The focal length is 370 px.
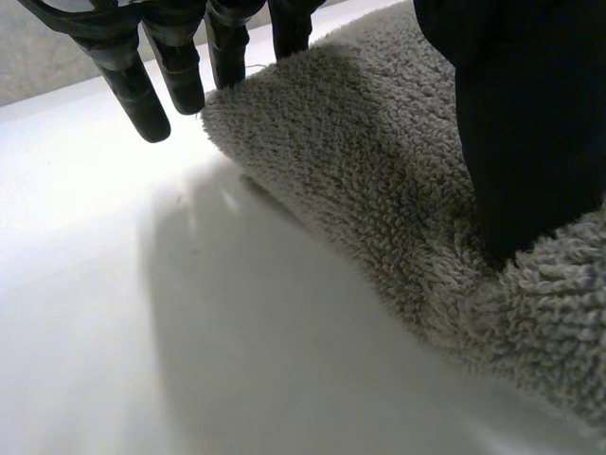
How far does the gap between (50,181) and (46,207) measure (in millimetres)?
42

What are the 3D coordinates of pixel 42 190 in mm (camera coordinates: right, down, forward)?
(-255, -40, 358)

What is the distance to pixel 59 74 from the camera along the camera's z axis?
569 mm

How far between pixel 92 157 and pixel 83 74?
28.0cm

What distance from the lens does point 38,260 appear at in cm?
29.7

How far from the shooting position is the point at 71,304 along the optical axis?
265 millimetres

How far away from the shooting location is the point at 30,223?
32.6 centimetres

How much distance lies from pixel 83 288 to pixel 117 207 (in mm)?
85

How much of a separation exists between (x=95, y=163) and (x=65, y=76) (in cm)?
30.0

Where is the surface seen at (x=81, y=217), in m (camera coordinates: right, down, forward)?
(-0.195, -0.012, 0.325)

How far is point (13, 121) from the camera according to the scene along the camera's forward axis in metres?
0.489

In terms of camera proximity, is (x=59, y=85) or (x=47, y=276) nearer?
(x=47, y=276)

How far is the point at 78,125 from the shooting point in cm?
44.9

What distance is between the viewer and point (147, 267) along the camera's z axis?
27.8cm

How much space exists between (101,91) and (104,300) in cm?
38.8

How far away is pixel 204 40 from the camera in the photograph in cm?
61.6

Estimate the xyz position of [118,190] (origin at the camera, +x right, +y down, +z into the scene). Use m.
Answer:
(-0.173, -0.038, 0.346)

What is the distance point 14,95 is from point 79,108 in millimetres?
166

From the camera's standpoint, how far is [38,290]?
276mm
